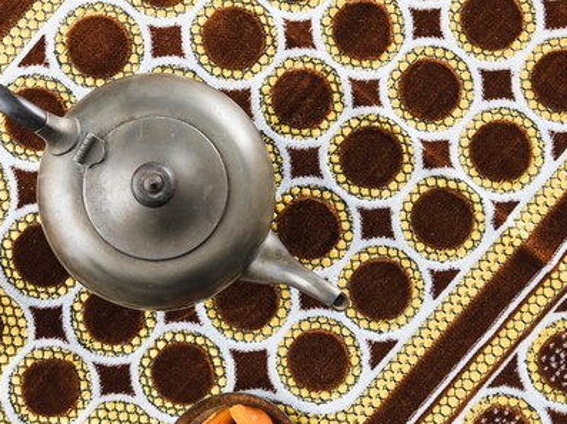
[request] From this photo, how wide is the teapot lid at (156, 187) (meters)? Round it.
[reply] Around 0.09 metres across.
